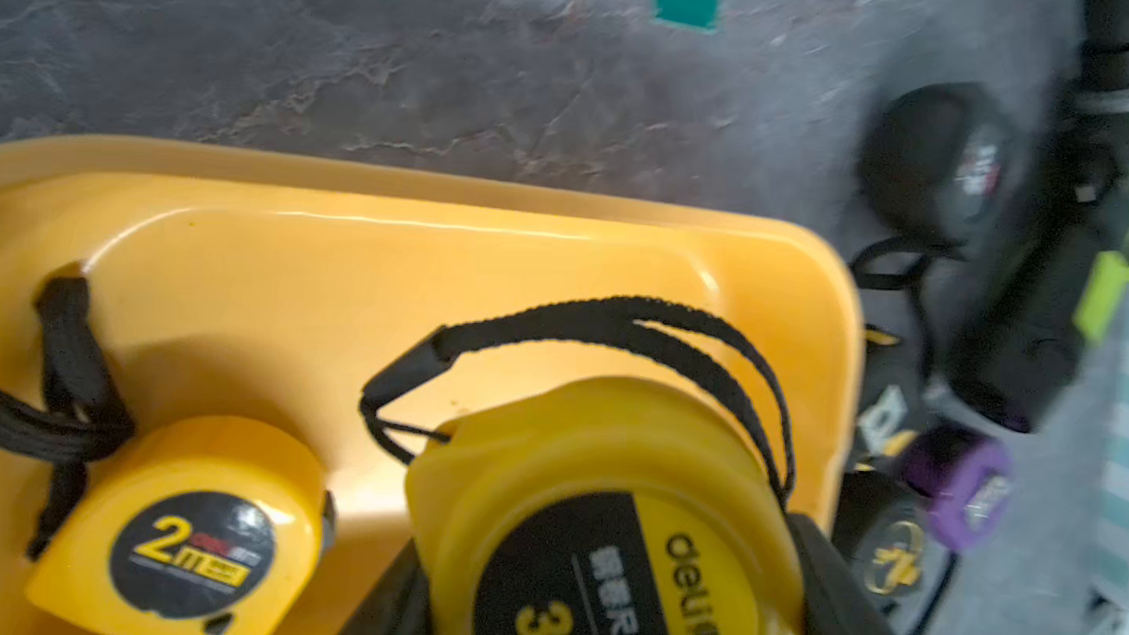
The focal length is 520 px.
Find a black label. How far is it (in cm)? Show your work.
Location: (193, 552)
Endpoints: (188, 493), (196, 617)
Size in the image = √((196 − 188)² + (617 − 493)²) = 124 px
True size ≈ 3.5 cm
Distance from the camera = focal length × true size ÷ size in the image = 520 × 3.5 ÷ 124 = 14.7 cm
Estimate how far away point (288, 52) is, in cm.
15.0
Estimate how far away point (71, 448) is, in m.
0.14
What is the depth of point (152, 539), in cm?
13.5
